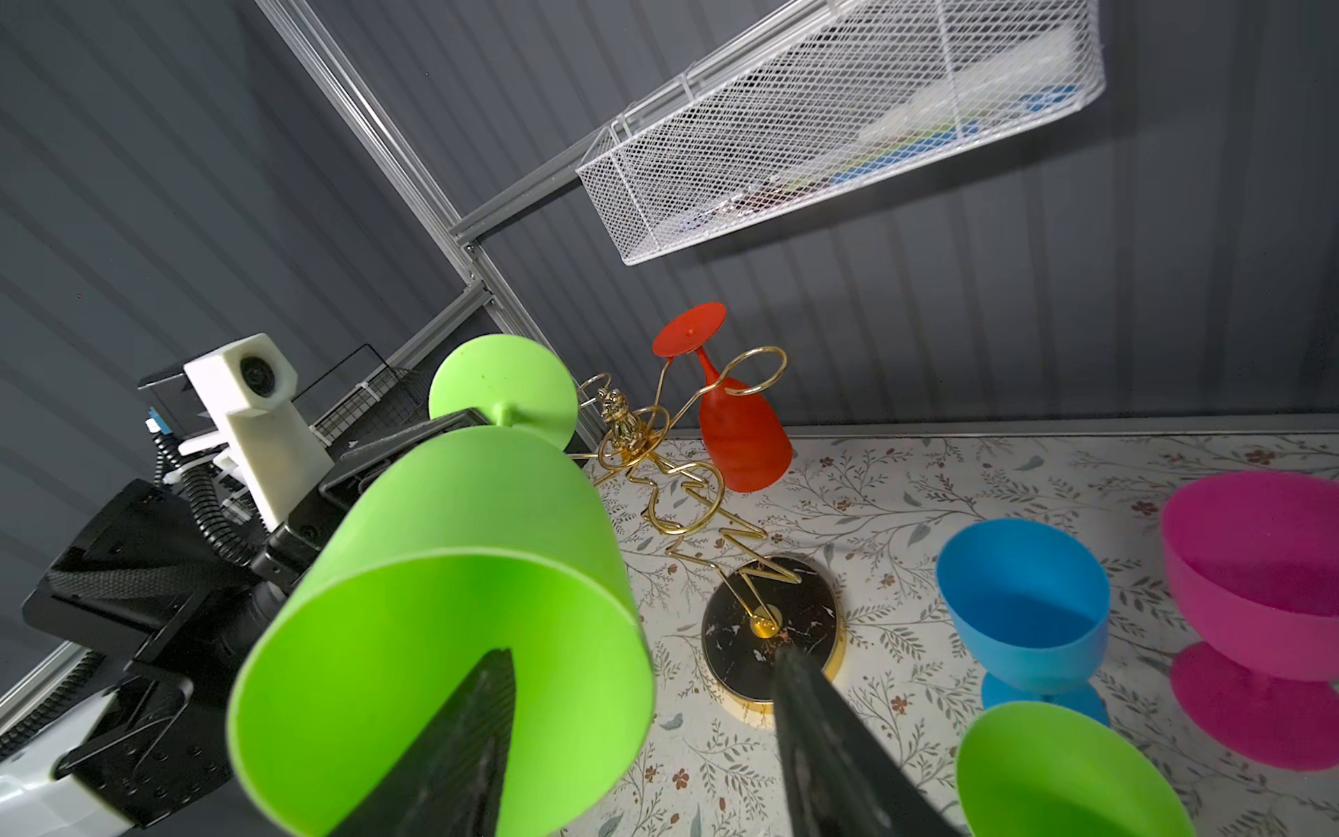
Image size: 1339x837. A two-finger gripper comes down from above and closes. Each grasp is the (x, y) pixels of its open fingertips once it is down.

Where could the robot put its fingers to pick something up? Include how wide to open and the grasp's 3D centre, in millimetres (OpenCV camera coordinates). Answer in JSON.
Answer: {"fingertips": [[967, 661], [1124, 605]], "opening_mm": 90, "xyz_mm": [240, 128, 282]}

